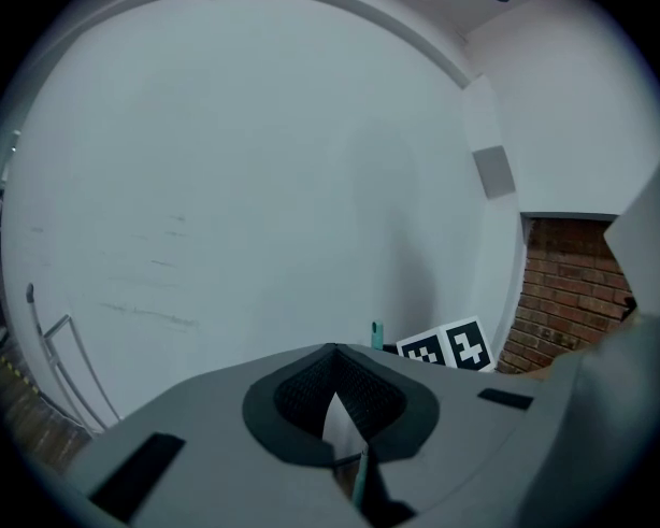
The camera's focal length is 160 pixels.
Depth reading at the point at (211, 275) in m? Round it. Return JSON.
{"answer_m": 0.26}
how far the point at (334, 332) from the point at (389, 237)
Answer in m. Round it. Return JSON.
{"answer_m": 0.26}
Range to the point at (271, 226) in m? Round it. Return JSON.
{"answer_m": 0.28}
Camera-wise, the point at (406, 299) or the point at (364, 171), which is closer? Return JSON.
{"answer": "point at (364, 171)"}
